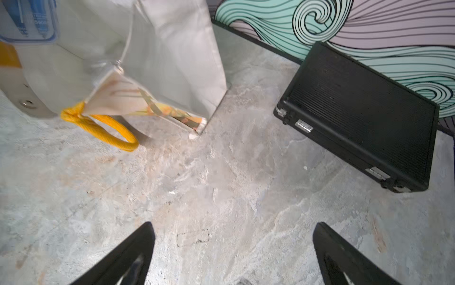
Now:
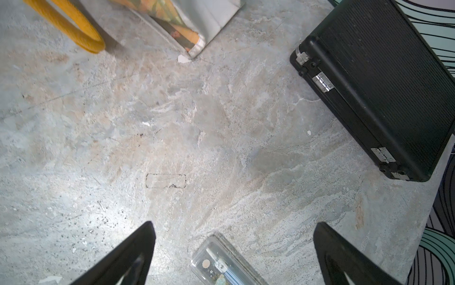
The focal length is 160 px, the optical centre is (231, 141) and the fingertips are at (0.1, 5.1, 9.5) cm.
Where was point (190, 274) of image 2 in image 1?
out of view
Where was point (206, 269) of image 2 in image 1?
out of view
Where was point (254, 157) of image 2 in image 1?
[262, 200]
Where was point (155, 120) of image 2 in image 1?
[178, 187]
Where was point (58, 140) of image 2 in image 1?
[111, 221]
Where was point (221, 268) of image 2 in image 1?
out of view
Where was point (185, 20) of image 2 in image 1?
[191, 114]
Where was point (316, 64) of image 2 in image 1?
[293, 115]
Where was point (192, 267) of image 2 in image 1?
out of view
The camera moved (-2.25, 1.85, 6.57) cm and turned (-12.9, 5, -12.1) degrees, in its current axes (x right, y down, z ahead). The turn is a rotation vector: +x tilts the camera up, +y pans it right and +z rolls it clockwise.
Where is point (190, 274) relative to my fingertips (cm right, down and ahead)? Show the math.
Same point in image 1: out of view, so can't triangulate
Depth by eye ≈ 22.5 cm
Right of the camera ≈ -5.8 cm
Down from the camera ≈ 17.5 cm
From the fingertips = (right, down, depth) − fingertips = (-5.8, 17.5, 22.5) − (0.1, 5.1, 9.5) = (-5.9, 12.4, 13.0) cm
If I closed now, would that point be between the fingertips? no
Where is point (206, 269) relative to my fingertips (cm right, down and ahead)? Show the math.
Same point in image 1: out of view, so can't triangulate
Depth by eye ≈ 22.4 cm
Right of the camera ≈ -3.6 cm
Down from the camera ≈ 16.8 cm
From the fingertips = (right, down, depth) − fingertips = (-3.6, 16.8, 22.4) − (0.1, 5.1, 9.5) = (-3.7, 11.7, 12.9) cm
If I closed now, would that point be between the fingertips? no
